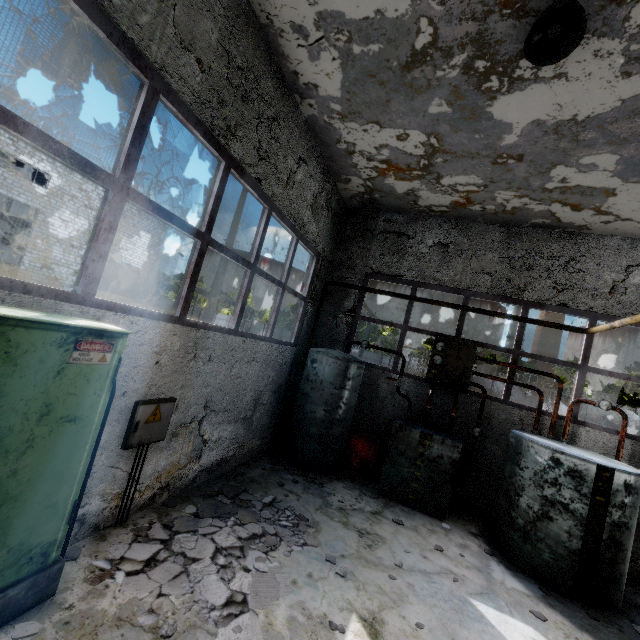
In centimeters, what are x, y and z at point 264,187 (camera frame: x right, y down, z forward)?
(-93, -222, 537)

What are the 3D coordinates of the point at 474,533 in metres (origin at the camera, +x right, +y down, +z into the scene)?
(3.08, 4.26, 6.39)

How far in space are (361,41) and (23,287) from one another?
489 centimetres

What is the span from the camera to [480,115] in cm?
497

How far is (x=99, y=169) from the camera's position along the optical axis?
9.79 feet

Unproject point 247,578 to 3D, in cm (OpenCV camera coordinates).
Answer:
(-83, 297, 368)

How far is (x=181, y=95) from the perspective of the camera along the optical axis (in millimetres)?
3557

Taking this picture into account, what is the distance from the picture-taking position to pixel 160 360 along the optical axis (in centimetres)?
411

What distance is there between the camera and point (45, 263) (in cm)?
2303

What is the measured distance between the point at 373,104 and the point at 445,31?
1.55m

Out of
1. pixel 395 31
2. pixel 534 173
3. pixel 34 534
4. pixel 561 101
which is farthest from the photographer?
pixel 534 173

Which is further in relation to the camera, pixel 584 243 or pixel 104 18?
pixel 584 243

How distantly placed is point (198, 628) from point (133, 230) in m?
32.0

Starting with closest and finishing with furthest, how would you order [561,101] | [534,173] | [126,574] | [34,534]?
[34,534] < [126,574] < [561,101] < [534,173]

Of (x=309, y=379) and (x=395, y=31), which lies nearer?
(x=395, y=31)

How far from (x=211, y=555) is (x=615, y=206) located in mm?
8994

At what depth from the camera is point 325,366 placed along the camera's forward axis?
7.33m

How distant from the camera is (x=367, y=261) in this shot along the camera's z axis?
892 centimetres

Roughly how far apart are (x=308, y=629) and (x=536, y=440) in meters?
5.00

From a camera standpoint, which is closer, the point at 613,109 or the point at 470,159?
the point at 613,109

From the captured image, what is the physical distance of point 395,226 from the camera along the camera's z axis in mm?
8828

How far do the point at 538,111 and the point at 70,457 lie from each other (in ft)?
23.2

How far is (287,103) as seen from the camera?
17.9 feet
